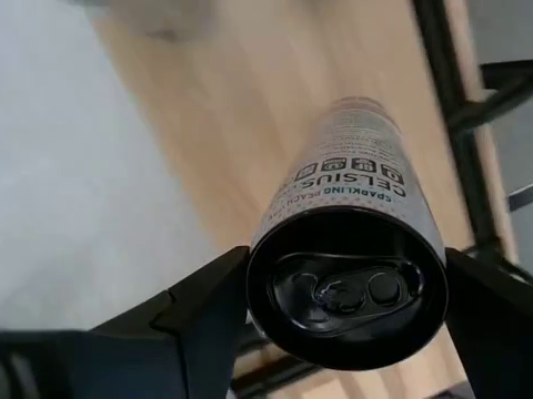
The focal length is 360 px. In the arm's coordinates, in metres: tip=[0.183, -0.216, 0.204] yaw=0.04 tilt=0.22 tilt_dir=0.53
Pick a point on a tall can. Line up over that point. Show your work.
Tall can: at (348, 292)
Spot straight below the gripper: (345, 262)
Gap right in the picture ≈ -0.005 m
Gap up in the picture ≈ 0.001 m
Picture right, in the arm's axes = (cos(yaw), sin(yaw)) = (cos(0.04), sin(0.04)) = (0.999, 0.040)
Picture up, in the arm's axes = (-sin(yaw), cos(yaw)) = (-0.040, 0.999)
Move = gap right · picture right + gap up · picture up = -0.005 · (0.999, 0.040) + 0.001 · (-0.040, 0.999) = (-0.005, 0.001) m
New position = tip + move = (0.183, -0.216) + (-0.005, 0.001) = (0.178, -0.215) m
Distance to move = √((-0.005)² + 0.001²) = 0.005 m
Lined up before the move (within 0.02 m)? 0.005 < 0.02, so yes
